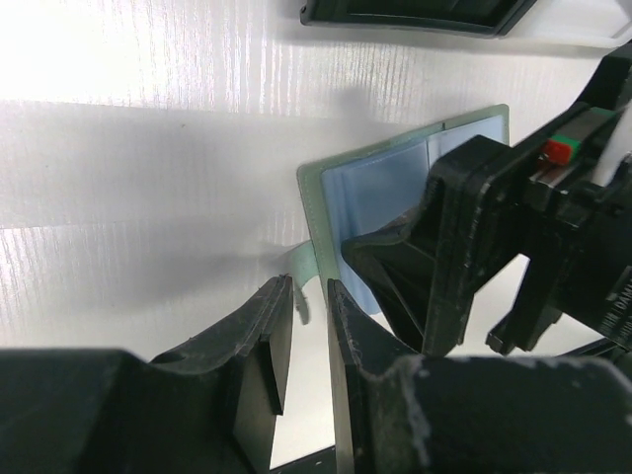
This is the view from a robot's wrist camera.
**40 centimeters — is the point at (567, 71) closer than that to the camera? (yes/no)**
yes

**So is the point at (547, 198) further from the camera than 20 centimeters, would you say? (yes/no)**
no

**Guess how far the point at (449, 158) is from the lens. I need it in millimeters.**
112 millimeters

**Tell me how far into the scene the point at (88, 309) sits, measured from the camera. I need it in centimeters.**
17.5 centimeters

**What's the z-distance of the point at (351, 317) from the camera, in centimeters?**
10.0 centimeters

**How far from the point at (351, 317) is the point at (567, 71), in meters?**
0.292 meters

